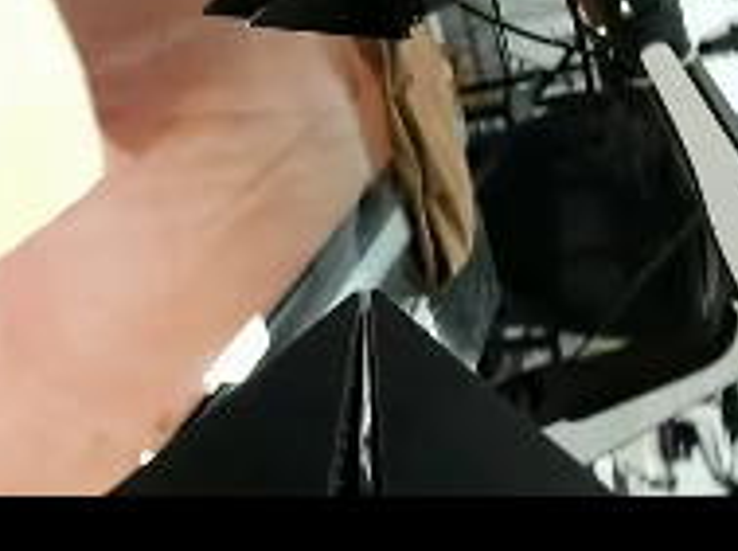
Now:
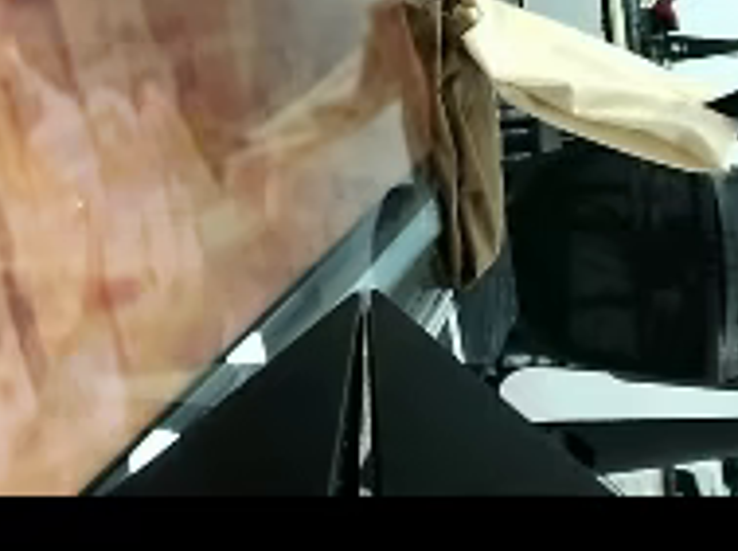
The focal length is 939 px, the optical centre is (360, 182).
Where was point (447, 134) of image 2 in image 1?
[406, 142]
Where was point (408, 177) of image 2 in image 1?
[370, 193]
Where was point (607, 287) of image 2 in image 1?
[590, 250]
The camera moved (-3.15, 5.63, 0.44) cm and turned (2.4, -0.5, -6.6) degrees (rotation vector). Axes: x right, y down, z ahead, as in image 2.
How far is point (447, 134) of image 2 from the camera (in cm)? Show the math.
In image 1: (406, 142)
Lens distortion: small
Corrected for the turn = (406, 142) rotated by (-2.4, 0.5, 6.6) degrees = (416, 187)
Shift in y = 187 - 134 = 53 px
Pixels from centre = 187 - 182 = 5 px
Depth = (focal length · move down - pixels from centre · move ahead) / shift = (939 · 5.63 - 5 · 0.44) / 53 = (5286.57 - 2.2) / 53 = 5284.37 / 53 = 99.7 cm
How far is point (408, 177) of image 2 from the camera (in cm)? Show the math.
In image 1: (370, 193)
Lens distortion: small
Corrected for the turn = (370, 193) rotated by (-2.4, 0.5, 6.6) degrees = (375, 234)
Shift in y = 234 - 177 = 57 px
Pixels from centre = 234 - 182 = 52 px
Depth = (focal length · move down - pixels from centre · move ahead) / shift = (939 · 5.63 - 52 · 0.44) / 57 = (5286.57 - 22.88) / 57 = 5263.69 / 57 = 92.3 cm
